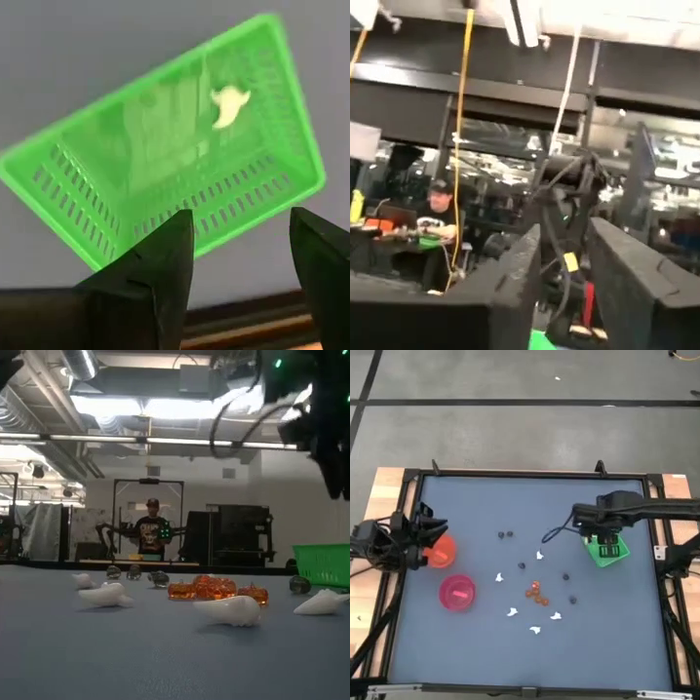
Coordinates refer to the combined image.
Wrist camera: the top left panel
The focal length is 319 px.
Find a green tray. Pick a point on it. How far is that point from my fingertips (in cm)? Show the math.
Where the fingertips would meet: pixel (241, 230), depth: about 10.9 cm
Green tray: pixel (76, 180), depth: about 20.1 cm
Forward = object depth - fingertip depth = 20.1 - 10.9 = 9.2 cm
Right of the fingertips: about -9.5 cm
Down from the fingertips: about -1.6 cm
Total distance = sqrt(forward^2 + right^2 + down^2) = sqrt(9.2^2 + (-9.5)^2 + (-1.6)^2) = 13.3 cm
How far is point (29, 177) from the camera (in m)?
0.160
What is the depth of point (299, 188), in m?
0.204
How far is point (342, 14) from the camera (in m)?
0.209
